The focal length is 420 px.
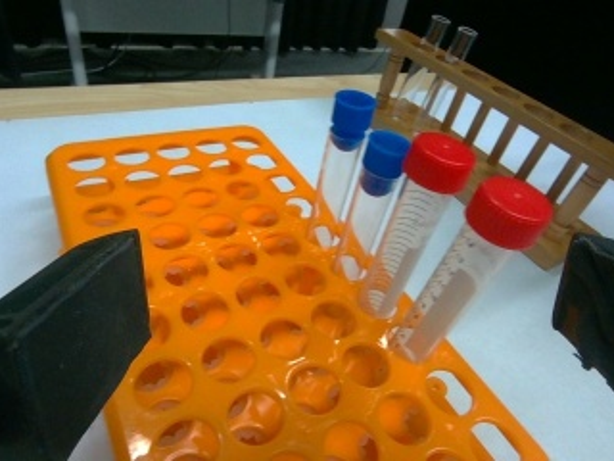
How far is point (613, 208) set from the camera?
15.15 inches

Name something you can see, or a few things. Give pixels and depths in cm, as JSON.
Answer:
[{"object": "red-capped tube", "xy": [426, 193], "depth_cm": 13.2}, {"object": "blue-capped tube", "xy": [348, 145], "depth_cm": 16.5}]

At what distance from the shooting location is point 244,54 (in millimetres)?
2206

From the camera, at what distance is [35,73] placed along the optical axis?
5.386 feet

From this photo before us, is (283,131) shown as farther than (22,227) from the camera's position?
Yes

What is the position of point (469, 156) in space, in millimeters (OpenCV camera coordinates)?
(50, -23, 129)

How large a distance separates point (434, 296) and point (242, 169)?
0.445 ft

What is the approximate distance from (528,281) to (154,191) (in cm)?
24.5

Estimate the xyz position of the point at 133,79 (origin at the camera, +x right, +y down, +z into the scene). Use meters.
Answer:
(-0.734, -0.637, 1.762)

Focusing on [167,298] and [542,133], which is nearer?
[167,298]

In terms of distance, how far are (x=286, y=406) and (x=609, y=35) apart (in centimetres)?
109.8

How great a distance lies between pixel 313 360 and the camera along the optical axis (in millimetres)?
151

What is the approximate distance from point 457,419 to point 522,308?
14.7cm

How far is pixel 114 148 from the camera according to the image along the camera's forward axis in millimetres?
228

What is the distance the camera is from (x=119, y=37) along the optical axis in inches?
74.82

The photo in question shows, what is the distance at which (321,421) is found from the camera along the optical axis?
134mm

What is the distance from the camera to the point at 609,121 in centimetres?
87.8

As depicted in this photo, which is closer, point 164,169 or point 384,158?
point 384,158
